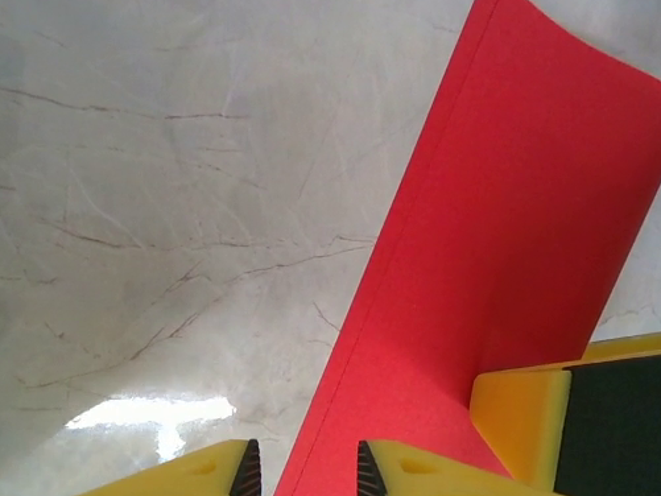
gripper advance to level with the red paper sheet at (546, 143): 9.5 centimetres
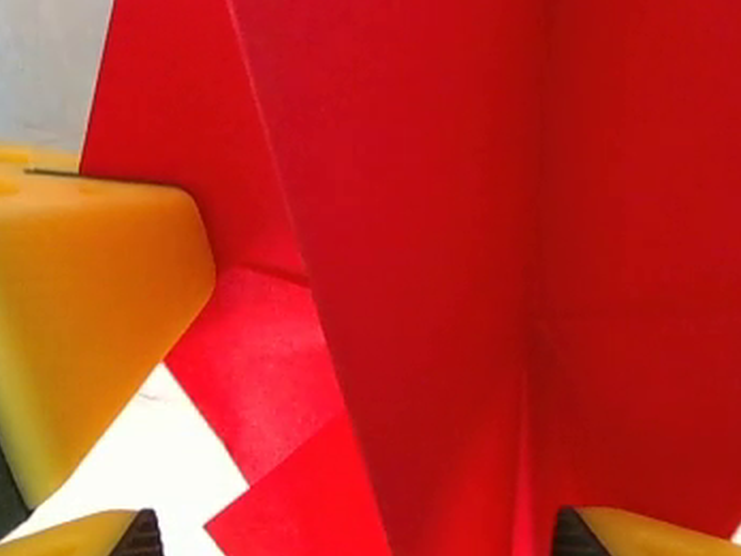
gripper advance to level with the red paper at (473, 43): 1.8 centimetres
